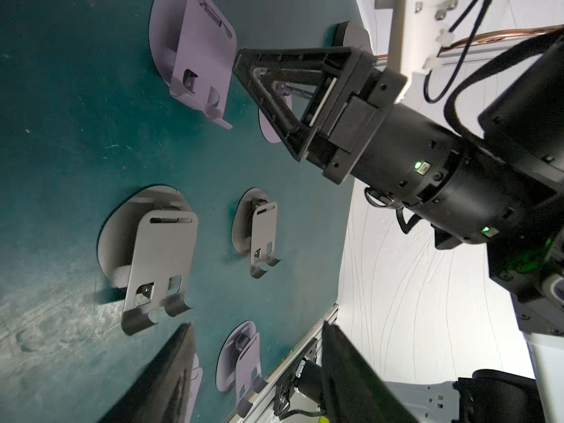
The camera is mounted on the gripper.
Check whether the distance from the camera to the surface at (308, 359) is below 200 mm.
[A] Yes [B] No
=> B
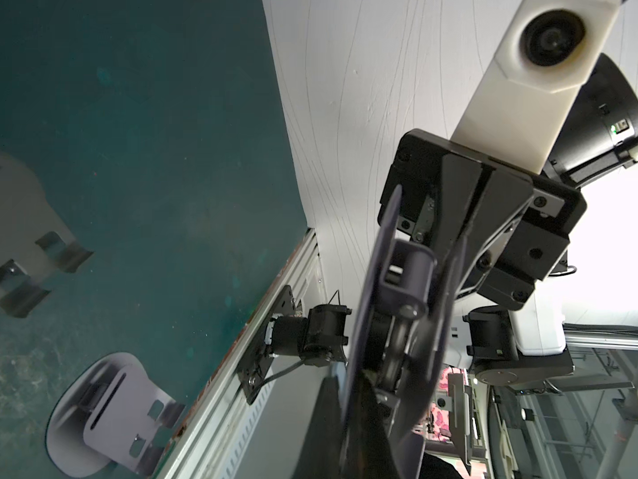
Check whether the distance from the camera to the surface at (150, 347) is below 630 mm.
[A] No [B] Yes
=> B
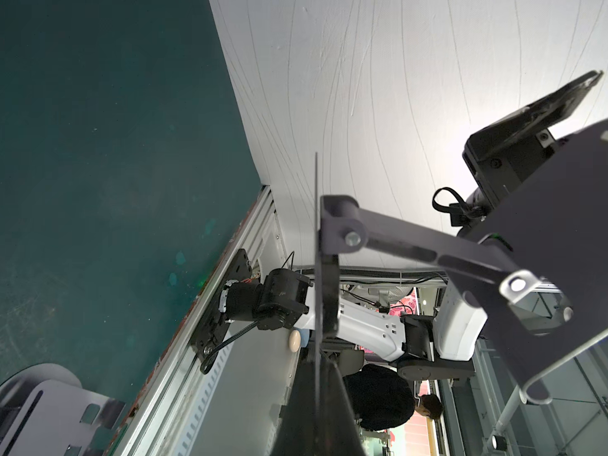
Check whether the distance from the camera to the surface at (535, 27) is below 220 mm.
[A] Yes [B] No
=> B
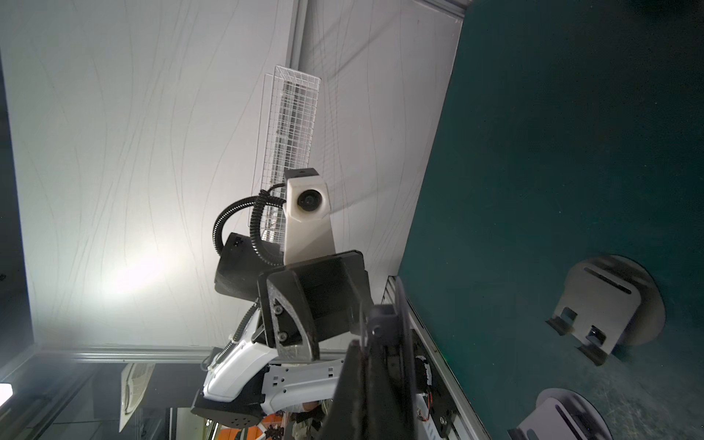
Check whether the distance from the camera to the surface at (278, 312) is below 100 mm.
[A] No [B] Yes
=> A
